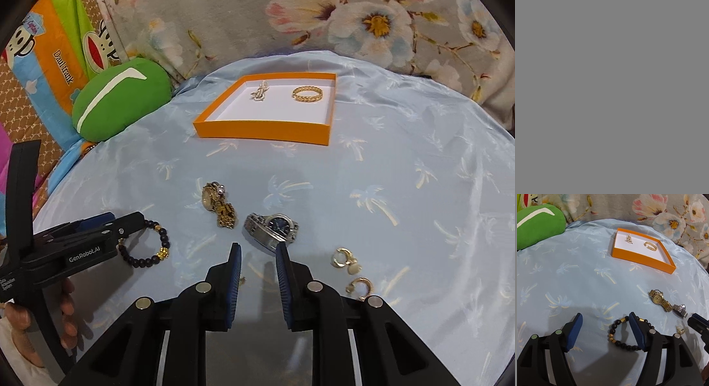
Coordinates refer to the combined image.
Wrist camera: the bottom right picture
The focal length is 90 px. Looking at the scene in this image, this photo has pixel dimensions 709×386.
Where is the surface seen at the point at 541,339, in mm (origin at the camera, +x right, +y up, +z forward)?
(-69, -50, 59)

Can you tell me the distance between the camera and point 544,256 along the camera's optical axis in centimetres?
19.1

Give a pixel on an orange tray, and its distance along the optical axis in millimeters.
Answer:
(640, 260), 231 millimeters

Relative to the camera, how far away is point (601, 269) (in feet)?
0.634

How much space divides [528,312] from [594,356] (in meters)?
0.126

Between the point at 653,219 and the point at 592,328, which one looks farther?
the point at 653,219

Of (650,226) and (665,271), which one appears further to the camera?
(650,226)

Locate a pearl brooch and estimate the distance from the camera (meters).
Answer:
(629, 238), 0.325 meters

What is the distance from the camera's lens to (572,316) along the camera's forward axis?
117 millimetres

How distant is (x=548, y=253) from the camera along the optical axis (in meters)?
0.202

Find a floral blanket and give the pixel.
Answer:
[664,211]

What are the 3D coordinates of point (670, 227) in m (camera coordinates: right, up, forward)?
(0.346, 0.356, 0.350)

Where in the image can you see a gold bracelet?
(650,245)

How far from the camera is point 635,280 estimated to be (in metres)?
0.193

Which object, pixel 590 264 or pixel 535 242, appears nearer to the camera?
pixel 590 264

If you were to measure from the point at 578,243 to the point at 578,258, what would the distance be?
9.5cm

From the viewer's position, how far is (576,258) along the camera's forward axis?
205mm

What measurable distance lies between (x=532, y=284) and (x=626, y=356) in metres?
0.211

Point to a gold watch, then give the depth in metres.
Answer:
(659, 300), 0.159 metres

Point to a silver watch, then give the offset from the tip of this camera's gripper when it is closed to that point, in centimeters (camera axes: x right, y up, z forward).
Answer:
(679, 310), offset (15.2, -0.7, 1.9)

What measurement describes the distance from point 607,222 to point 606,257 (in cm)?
27.1

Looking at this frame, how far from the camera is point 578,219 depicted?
366 millimetres

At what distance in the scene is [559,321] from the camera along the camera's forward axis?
108 millimetres
